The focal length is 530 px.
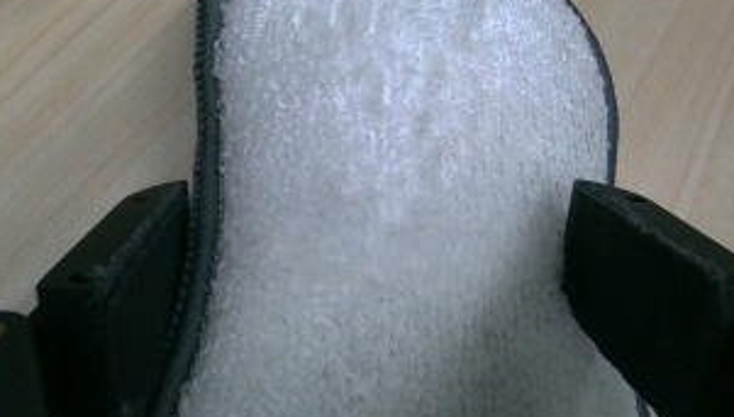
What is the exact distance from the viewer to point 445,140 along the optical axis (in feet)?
0.324

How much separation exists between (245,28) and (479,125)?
48 millimetres

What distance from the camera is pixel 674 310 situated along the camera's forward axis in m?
0.075

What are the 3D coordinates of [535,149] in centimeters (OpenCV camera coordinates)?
(3.2, -1.1, 10.2)

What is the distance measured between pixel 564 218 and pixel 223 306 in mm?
63

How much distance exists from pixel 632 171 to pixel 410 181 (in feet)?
0.229

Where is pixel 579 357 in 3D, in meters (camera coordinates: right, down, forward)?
(0.036, 0.025, 0.094)

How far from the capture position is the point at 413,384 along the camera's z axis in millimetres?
85

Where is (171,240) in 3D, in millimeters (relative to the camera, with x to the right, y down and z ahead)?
(-30, 5, 81)

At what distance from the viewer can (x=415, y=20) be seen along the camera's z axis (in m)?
0.107

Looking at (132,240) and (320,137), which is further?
(320,137)

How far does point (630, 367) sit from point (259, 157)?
2.65 inches

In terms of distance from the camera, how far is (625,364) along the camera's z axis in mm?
85

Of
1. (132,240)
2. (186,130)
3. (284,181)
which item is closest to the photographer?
(132,240)

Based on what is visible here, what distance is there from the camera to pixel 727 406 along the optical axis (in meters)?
0.071

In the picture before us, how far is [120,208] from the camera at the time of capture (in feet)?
0.258

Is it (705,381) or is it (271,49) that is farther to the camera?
(271,49)

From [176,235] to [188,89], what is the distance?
4.8 centimetres

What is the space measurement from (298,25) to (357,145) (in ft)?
0.089

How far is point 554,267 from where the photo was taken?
98 millimetres

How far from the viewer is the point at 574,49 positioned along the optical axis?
0.117 metres

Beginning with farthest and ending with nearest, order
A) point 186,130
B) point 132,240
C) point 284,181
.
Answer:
point 186,130 → point 284,181 → point 132,240

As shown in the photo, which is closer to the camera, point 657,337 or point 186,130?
point 657,337
